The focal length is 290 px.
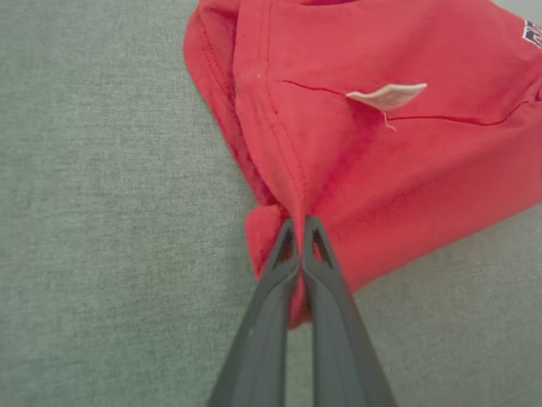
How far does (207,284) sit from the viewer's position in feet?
0.414

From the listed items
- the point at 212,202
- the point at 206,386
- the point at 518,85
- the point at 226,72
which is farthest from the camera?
the point at 518,85

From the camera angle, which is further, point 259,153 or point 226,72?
point 226,72

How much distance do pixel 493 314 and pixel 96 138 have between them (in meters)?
0.237

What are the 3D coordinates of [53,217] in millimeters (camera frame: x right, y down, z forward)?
(-90, 6, 123)

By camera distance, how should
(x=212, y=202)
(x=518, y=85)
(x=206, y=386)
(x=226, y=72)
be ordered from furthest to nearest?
(x=518, y=85) → (x=226, y=72) → (x=212, y=202) → (x=206, y=386)

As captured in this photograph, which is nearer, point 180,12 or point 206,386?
point 206,386

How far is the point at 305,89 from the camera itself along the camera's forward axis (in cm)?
15.5

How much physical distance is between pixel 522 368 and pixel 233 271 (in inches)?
7.01

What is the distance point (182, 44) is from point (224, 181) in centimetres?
9.7

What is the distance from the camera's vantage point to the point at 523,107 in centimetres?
17.9

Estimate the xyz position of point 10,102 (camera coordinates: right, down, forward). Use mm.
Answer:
(-121, -47, 139)

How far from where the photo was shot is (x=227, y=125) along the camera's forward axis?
15.4 cm

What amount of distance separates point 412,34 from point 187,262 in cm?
20.8

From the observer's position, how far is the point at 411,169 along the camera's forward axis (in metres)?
0.156

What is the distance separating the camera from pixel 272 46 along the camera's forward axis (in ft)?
0.551

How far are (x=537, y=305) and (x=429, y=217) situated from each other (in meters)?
0.101

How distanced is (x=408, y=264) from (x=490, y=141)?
0.324 feet

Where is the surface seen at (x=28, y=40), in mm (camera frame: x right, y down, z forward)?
(-128, -87, 158)

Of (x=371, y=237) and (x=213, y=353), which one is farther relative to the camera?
(x=371, y=237)

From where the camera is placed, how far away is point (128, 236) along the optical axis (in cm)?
12.6

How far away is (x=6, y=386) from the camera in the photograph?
0.330 feet

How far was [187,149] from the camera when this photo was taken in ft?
0.486
